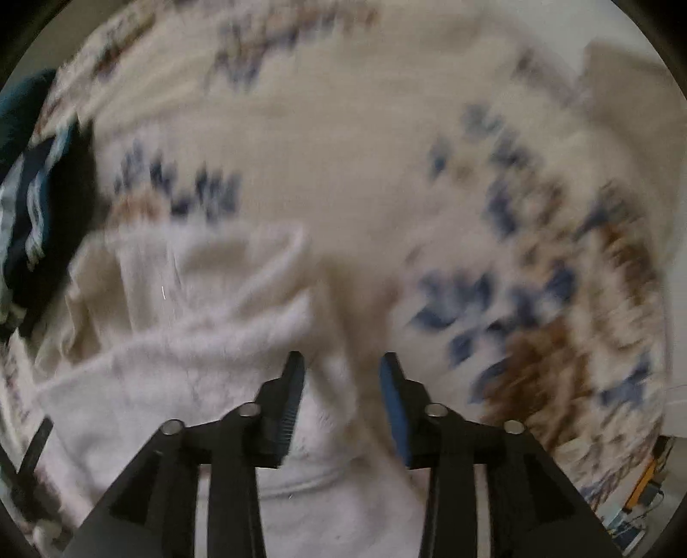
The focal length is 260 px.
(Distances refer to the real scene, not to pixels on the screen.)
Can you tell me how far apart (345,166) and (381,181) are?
1.7 centimetres

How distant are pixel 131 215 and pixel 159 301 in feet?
0.204

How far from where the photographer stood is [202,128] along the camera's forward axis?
118 mm

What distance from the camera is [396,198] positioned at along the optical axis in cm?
10.9

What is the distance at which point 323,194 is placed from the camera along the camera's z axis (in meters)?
0.111

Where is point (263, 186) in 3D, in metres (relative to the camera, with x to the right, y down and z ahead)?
(-0.036, -0.049, 0.114)

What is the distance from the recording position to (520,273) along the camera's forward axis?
0.349 feet

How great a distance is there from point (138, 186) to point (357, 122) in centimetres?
13.7

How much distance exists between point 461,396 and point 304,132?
14.6 cm

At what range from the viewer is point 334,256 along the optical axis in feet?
0.364

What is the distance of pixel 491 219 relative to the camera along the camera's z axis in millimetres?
107

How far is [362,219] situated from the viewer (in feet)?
0.360

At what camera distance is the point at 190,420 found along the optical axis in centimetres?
10.4

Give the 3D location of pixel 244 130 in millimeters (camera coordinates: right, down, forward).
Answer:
(-51, -85, 116)

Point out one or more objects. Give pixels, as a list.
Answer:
- garment (180, 343)
